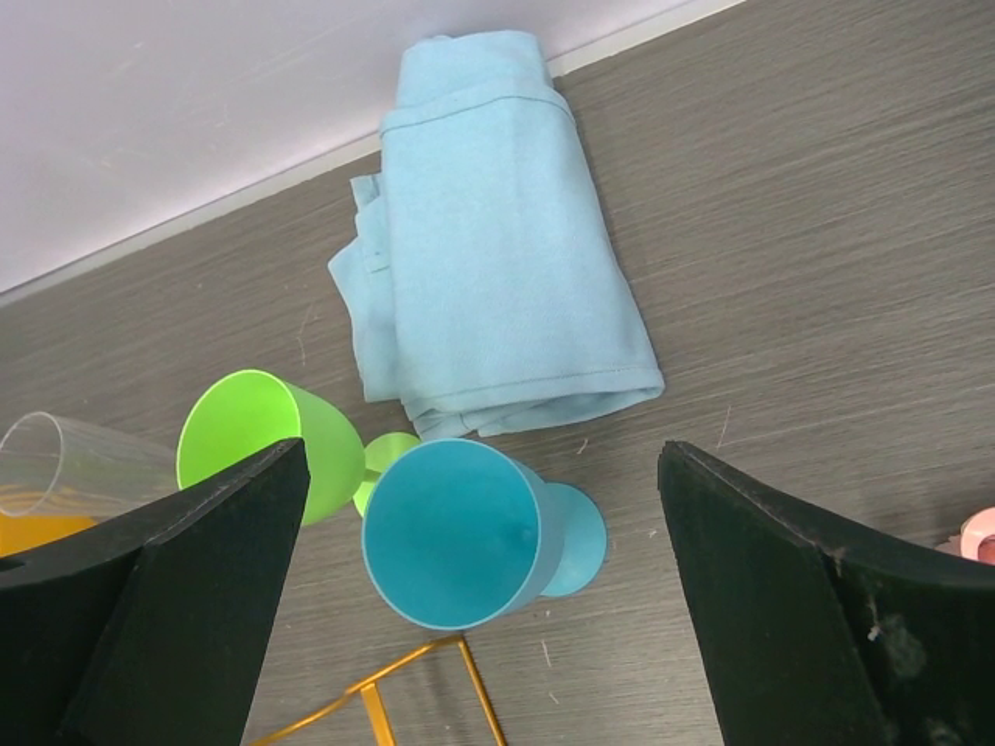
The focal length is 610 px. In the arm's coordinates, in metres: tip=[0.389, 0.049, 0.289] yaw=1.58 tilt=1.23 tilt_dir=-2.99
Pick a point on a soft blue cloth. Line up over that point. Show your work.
Soft blue cloth: at (482, 283)
Going straight down, the gripper lands at: (643, 535)
Gap right in the picture ≈ -0.086 m
Gap up in the picture ≈ 0.167 m
Picture right, in the arm's axes = (cos(yaw), sin(yaw)) = (cos(1.58), sin(1.58)) = (-0.009, 1.000)
Picture up, in the arm's axes = (-sin(yaw), cos(yaw)) = (-1.000, -0.009)
Move = gap right × picture right + gap up × picture up = -0.086 × (-0.009, 1.000) + 0.167 × (-1.000, -0.009) = (-0.166, -0.088) m
Target = tip + move = (0.389, 0.049) + (-0.166, -0.088) = (0.223, -0.039) m
Length of the move = √((-0.166)² + (-0.088)²) = 0.188 m
Lined up before the move (within 0.02 m)? 0.188 ≥ 0.02, so no
